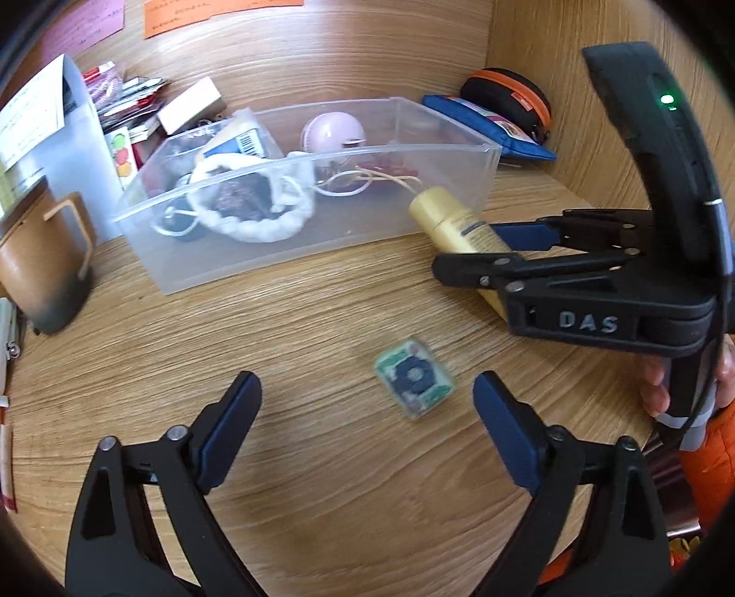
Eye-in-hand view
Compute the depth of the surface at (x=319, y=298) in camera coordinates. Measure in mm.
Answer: 168 millimetres.
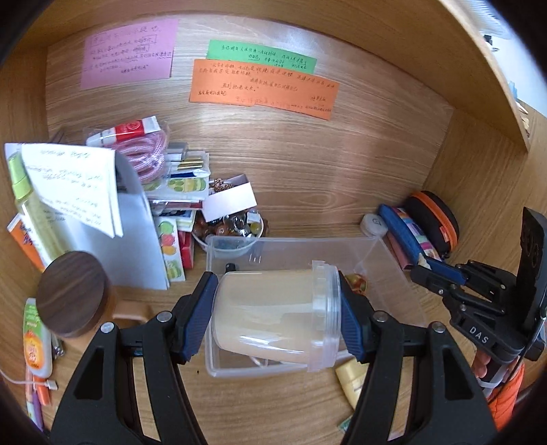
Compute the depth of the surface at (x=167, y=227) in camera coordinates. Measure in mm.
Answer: 215 millimetres.
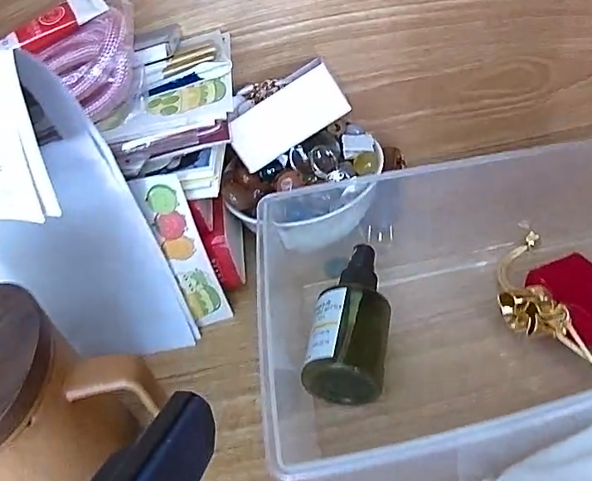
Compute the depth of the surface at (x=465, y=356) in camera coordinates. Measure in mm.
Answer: 266 millimetres.
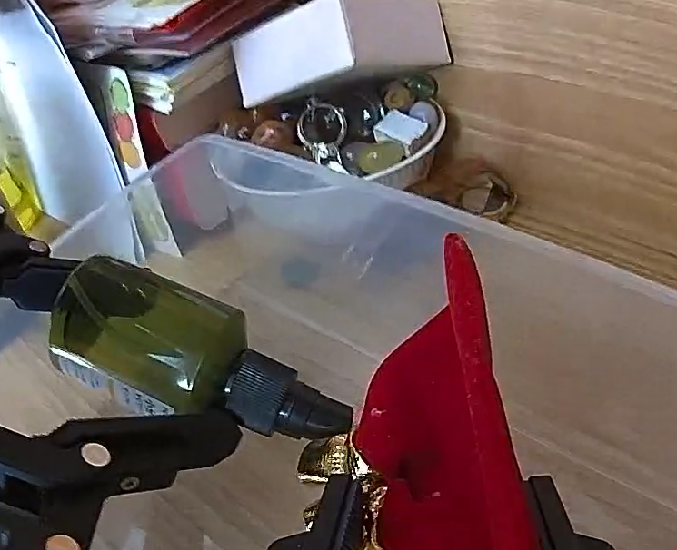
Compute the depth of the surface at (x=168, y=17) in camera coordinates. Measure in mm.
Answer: 205 millimetres.
